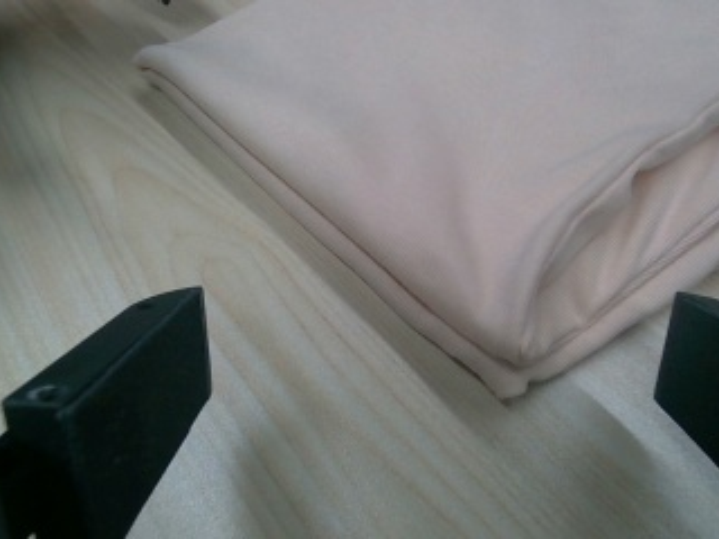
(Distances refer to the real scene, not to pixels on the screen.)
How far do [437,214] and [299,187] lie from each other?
40 mm

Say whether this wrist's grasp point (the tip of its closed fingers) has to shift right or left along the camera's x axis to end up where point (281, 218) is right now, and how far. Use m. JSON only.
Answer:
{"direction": "left", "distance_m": 0.037}

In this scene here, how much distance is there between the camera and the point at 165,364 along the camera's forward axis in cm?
6.6

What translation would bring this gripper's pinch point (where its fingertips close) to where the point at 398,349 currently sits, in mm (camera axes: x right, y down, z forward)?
(-5, 12, 4)

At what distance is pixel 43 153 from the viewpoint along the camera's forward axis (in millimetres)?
168

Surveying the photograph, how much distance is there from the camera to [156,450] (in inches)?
2.62

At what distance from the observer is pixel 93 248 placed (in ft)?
0.469

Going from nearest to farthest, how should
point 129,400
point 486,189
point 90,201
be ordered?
point 129,400 < point 486,189 < point 90,201

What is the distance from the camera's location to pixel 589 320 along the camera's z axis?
0.114m

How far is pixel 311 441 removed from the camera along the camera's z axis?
10.6 centimetres

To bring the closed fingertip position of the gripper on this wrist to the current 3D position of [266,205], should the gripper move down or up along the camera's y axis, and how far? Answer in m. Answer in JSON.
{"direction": "up", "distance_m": 0.025}

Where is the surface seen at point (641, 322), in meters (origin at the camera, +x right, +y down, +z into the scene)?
(0.068, 0.013, 0.113)

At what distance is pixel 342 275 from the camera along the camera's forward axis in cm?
12.9

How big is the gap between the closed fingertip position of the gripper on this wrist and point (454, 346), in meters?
0.014

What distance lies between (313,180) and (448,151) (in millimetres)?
37

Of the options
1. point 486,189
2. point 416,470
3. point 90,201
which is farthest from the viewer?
point 90,201

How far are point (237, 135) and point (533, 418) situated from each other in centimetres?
11.4

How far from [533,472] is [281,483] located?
5.2 cm

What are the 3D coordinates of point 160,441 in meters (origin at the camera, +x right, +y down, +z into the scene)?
(-0.027, 0.023, 0.067)

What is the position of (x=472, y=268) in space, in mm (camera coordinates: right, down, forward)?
(26, 0, 110)

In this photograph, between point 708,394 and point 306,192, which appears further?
point 306,192

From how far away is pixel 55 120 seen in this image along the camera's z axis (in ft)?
0.583

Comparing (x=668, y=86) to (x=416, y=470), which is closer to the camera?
(x=416, y=470)

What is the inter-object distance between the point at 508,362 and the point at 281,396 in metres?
0.052

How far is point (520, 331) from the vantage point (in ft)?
0.329

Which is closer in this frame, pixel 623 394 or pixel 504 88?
pixel 623 394

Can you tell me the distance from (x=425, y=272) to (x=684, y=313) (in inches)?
2.07
